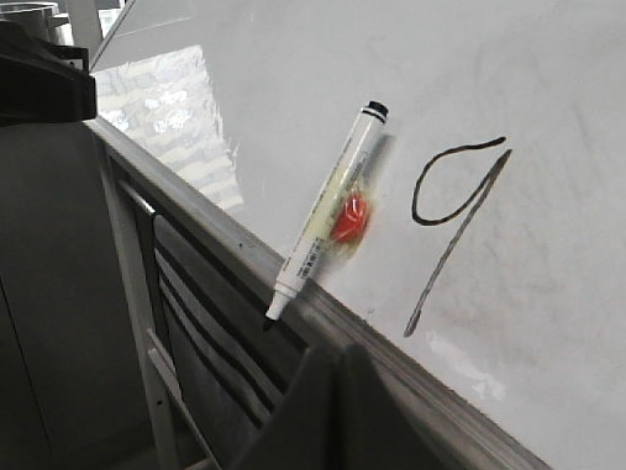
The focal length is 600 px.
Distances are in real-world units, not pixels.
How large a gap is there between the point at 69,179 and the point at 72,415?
0.510m

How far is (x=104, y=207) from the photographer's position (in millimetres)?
1136

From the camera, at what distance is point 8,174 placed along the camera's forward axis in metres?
1.059

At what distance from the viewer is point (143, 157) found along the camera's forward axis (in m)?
0.588

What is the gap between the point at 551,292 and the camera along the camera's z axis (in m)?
0.242

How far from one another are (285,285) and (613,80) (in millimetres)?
191

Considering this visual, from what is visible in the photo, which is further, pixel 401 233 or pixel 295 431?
pixel 401 233

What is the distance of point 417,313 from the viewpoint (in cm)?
28.4

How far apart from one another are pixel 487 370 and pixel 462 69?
169 millimetres

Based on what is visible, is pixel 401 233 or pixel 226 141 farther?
pixel 226 141

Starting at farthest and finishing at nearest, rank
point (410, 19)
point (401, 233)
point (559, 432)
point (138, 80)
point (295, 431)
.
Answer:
point (138, 80)
point (410, 19)
point (401, 233)
point (559, 432)
point (295, 431)

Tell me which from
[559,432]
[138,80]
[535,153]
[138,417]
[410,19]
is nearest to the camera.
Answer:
[559,432]

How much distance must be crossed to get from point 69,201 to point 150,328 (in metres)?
0.271

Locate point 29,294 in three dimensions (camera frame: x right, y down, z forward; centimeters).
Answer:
(-52.6, 11.0, 115.7)

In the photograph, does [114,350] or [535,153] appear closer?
[535,153]

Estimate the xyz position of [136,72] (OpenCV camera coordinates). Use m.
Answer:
(-0.201, -0.186, 0.700)

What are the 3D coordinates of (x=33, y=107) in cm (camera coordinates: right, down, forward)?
(-13.2, -6.1, 29.5)

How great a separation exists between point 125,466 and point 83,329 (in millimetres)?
359

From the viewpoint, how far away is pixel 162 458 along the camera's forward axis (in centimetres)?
128.4

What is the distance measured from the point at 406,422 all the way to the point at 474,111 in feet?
0.836

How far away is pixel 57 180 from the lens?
1094mm

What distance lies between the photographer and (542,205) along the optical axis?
261 millimetres

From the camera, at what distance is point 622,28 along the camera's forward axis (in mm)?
269
